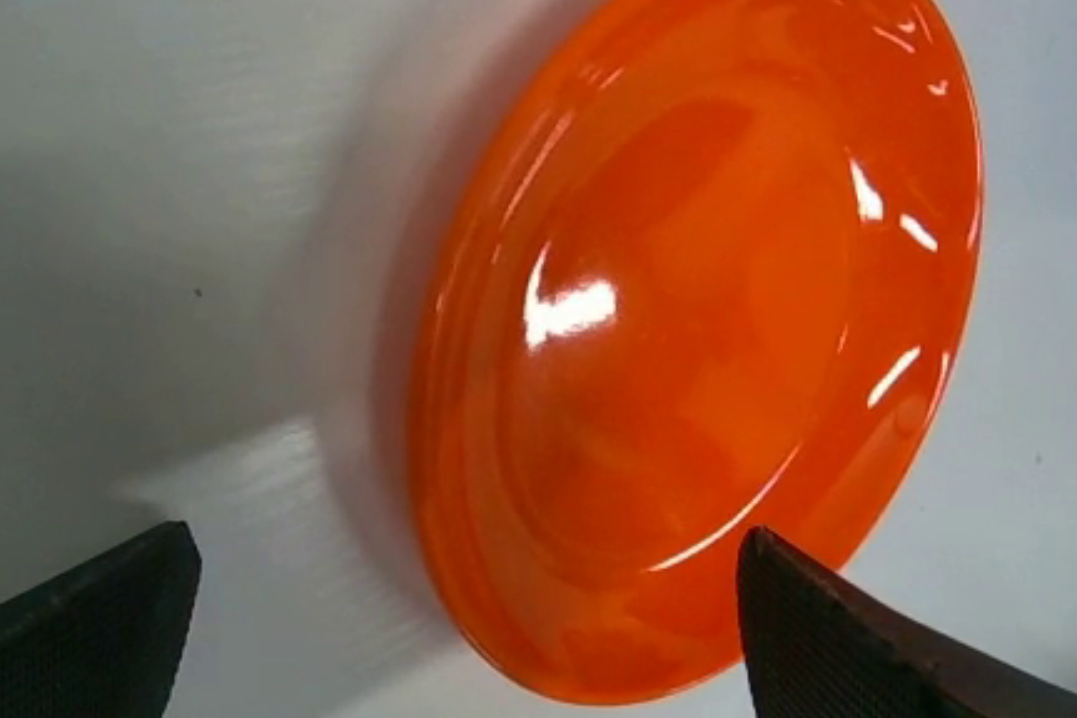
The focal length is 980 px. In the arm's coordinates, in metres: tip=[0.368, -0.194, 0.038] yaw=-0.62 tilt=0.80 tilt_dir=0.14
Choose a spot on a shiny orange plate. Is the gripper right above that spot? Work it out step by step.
Shiny orange plate: at (699, 300)
Spot straight below the gripper: (378, 487)
Offset right in the image ≈ 0.068 m
Offset up in the image ≈ 0.025 m
Image right, in the arm's axes = (cos(yaw), sin(yaw)) = (cos(-0.62), sin(-0.62)) = (0.814, -0.581)
Image up, in the arm's axes = (-sin(yaw), cos(yaw)) = (0.581, 0.814)
Move = offset right × image right + offset up × image up = 0.068 × (0.814, -0.581) + 0.025 × (0.581, 0.814) = (0.070, -0.019) m
Goal = tip + move = (0.368, -0.194) + (0.070, -0.019) = (0.438, -0.213) m
Length of the move = √(0.070² + (-0.019)²) = 0.073 m
Lined up (within 0.02 m)? 0.073 ≥ 0.02, so no
